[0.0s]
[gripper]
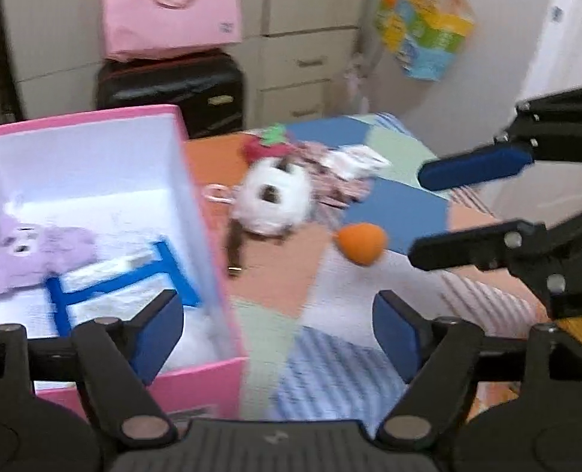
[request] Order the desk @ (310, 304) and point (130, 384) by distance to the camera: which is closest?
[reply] It's point (130, 384).
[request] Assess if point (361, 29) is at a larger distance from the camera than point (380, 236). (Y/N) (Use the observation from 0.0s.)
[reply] Y
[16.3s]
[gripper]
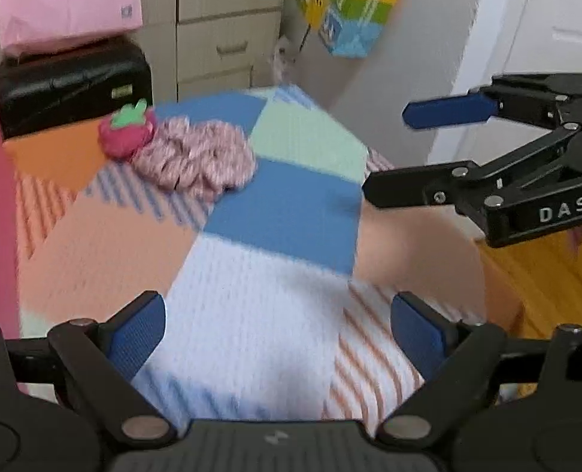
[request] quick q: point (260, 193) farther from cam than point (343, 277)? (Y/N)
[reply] Y
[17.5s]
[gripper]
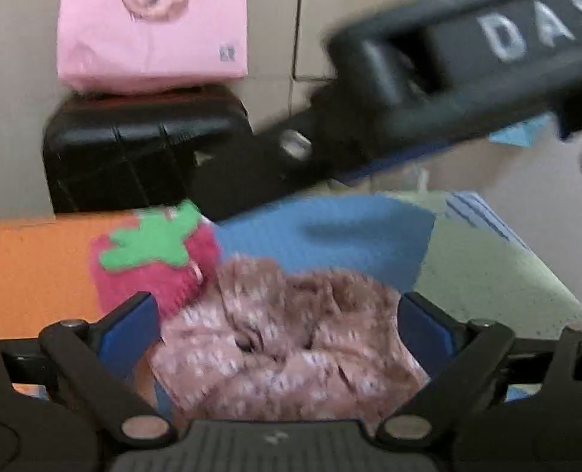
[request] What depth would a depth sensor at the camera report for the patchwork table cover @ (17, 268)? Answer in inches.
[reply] It's 8.0 inches away.
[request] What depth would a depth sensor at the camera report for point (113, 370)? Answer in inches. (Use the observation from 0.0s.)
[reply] 3.1 inches from the camera.
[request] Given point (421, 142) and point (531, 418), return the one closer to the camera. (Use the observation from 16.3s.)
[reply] Point (531, 418), it seems.
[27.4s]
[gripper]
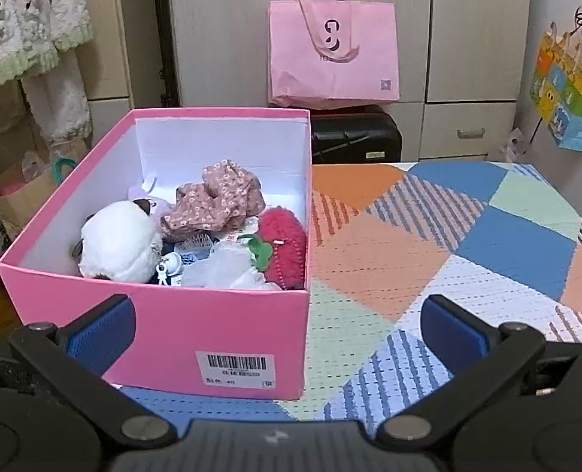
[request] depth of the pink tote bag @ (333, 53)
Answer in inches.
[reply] 39.1 inches from the camera.
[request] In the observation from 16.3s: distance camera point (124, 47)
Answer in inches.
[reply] Close to 33.8 inches.
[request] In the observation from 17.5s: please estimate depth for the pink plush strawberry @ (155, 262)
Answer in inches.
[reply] I'd estimate 6.6 inches.
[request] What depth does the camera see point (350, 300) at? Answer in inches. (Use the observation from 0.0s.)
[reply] Somewhere near 16.2 inches.
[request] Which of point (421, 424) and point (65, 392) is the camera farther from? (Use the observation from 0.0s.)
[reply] Point (65, 392) is further away.
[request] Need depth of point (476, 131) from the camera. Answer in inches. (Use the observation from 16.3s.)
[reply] About 36.9 inches.
